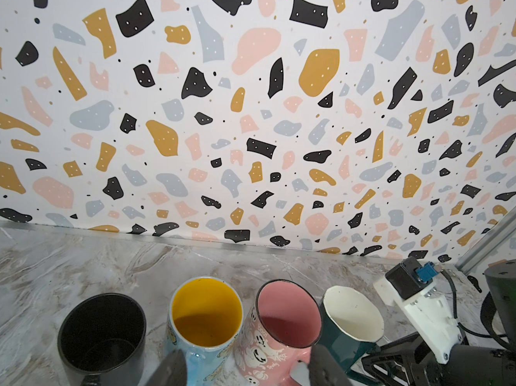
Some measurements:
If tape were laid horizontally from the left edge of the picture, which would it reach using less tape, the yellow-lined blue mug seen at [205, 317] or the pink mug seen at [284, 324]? the yellow-lined blue mug
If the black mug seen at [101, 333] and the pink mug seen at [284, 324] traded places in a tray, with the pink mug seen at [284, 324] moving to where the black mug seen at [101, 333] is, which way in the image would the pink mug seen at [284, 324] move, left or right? left
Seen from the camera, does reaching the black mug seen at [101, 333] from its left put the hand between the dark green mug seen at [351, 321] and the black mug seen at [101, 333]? no
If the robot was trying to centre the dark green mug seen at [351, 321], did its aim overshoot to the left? yes
